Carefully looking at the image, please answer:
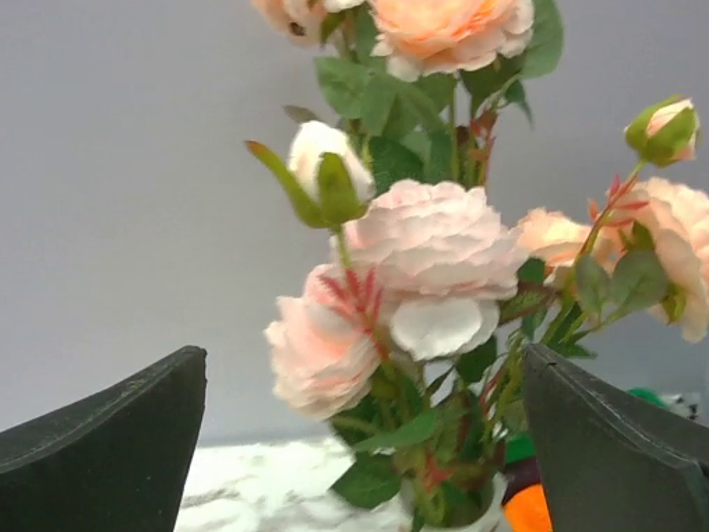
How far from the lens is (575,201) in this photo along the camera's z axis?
0.536 meters

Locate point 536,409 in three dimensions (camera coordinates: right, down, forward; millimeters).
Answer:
(44, 35, 129)

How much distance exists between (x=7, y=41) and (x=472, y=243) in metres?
0.474

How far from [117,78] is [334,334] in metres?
0.390

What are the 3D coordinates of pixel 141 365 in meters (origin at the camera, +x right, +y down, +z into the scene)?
(-0.254, 0.119, 0.662)

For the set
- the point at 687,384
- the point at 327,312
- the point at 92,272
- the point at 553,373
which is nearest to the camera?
the point at 553,373

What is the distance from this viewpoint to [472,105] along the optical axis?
27.9 centimetres

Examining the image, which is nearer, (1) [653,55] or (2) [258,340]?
(1) [653,55]

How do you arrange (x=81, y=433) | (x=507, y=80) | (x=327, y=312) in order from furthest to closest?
(x=507, y=80)
(x=327, y=312)
(x=81, y=433)

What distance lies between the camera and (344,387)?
0.726ft

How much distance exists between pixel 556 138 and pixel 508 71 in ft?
0.895

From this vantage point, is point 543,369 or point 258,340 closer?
point 543,369

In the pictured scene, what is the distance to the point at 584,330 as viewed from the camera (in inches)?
10.52

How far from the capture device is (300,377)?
0.226 meters

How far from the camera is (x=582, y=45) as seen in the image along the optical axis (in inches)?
18.29

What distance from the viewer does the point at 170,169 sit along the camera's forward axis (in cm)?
53.7

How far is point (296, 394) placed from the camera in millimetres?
230

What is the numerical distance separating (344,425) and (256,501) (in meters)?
0.447

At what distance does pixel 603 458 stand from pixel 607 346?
617 mm

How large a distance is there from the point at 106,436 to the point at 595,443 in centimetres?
8.6

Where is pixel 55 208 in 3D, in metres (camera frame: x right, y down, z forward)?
(-0.298, -0.057, 0.562)

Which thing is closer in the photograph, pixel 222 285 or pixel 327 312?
pixel 327 312

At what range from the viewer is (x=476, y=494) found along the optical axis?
31.5cm
